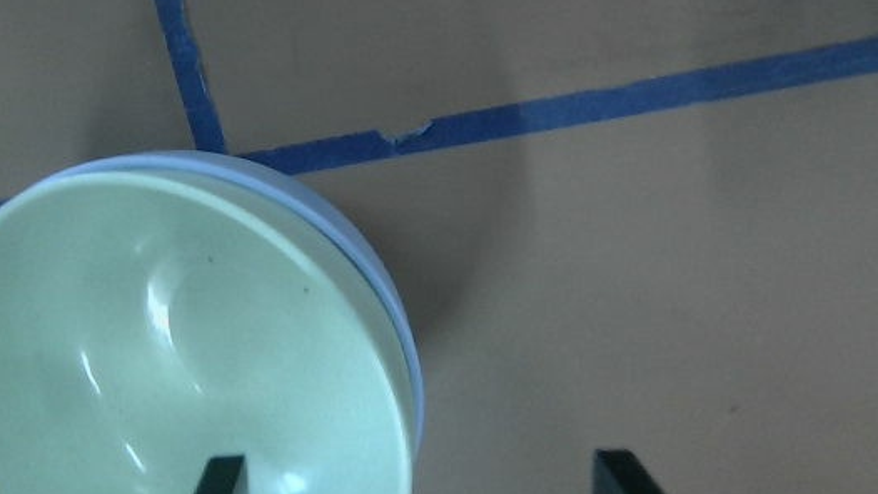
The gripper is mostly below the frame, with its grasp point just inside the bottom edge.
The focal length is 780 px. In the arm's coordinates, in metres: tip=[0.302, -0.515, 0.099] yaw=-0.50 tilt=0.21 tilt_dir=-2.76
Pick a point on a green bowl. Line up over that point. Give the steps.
Green bowl: pixel (147, 324)
Going straight down, the gripper lands at: (438, 300)
Offset right in the picture ≈ -0.098 m
Offset up in the picture ≈ -0.009 m
Picture right, in the arm's axes = (cos(yaw), sin(yaw)) = (cos(-0.50), sin(-0.50)) = (0.878, -0.479)
Picture up, in the arm's axes = (-sin(yaw), cos(yaw)) = (0.479, 0.878)
Move = offset right × picture right + offset up × picture up = -0.098 × (0.878, -0.479) + (-0.009) × (0.479, 0.878) = (-0.090, 0.039) m
Goal = tip + move = (0.302, -0.515) + (-0.090, 0.039) = (0.212, -0.476) m
Distance to move = √((-0.090)² + 0.039²) = 0.098 m
Already lined up (within 0.02 m)? 0.098 ≥ 0.02, so no
